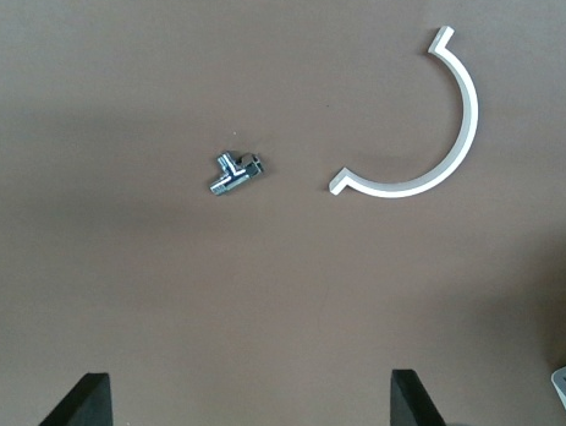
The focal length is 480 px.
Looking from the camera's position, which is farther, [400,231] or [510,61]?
[400,231]

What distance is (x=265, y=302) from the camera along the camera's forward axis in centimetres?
55.9

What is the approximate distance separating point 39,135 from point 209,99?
18.6 centimetres

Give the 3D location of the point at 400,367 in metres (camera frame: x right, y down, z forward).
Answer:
(0.144, 0.190, 0.586)

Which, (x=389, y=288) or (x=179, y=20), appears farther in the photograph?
(x=389, y=288)

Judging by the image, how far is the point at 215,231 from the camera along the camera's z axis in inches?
20.88

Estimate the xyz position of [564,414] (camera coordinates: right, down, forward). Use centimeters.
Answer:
(35.8, 25.6, 60.4)

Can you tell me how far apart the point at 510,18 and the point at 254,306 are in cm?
40.6

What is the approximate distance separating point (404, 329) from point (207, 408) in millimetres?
270

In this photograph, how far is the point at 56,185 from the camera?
20.31 inches

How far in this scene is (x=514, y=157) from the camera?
19.54 inches

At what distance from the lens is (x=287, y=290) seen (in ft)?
1.816

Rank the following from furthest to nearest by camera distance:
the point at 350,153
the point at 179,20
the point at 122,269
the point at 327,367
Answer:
1. the point at 327,367
2. the point at 122,269
3. the point at 350,153
4. the point at 179,20

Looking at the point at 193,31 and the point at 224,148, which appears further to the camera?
the point at 224,148

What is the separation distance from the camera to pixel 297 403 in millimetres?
606

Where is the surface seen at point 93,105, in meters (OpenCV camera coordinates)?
(-0.196, -0.111, 0.486)

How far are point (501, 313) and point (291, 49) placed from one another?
38.7 cm

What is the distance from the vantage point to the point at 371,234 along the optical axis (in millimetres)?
528

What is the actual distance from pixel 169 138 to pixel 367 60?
0.218 meters

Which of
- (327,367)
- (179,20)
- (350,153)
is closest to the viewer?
(179,20)

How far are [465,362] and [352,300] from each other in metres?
0.166

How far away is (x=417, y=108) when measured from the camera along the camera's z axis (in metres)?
0.481

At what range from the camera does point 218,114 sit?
1.599 ft
